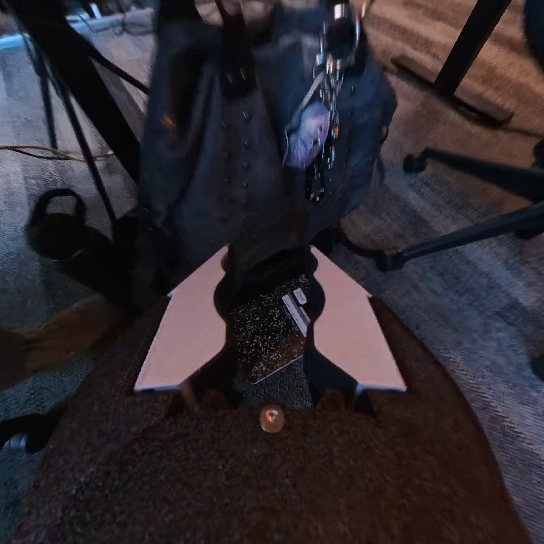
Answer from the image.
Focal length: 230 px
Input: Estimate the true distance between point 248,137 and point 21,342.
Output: 547 millimetres
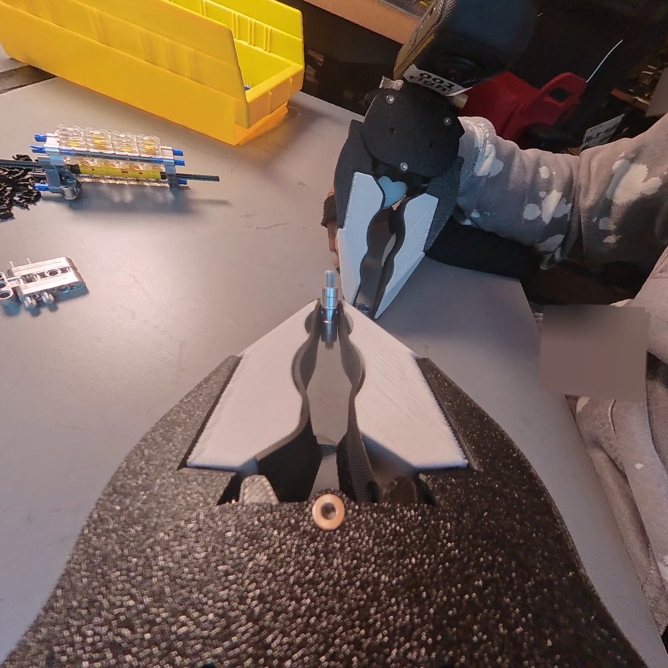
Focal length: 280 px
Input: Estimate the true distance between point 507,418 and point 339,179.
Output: 219 millimetres
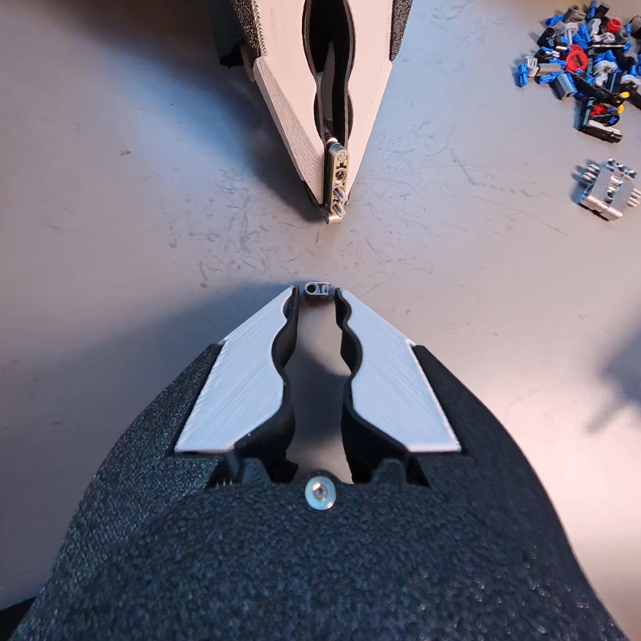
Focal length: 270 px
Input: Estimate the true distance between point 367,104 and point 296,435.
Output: 168 millimetres
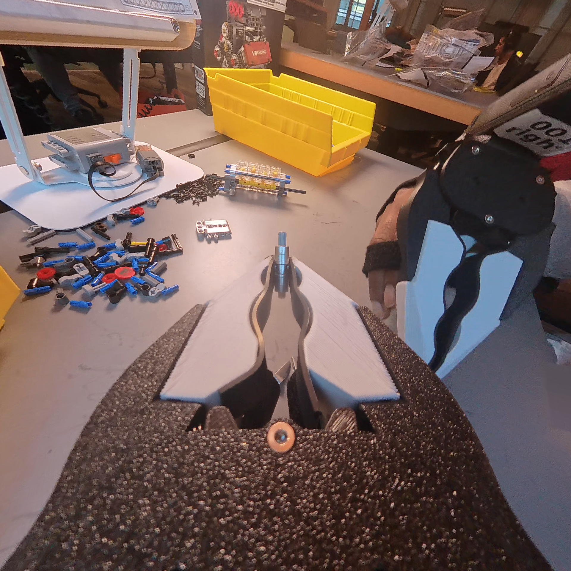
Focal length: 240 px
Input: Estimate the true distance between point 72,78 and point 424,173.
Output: 3708 millimetres
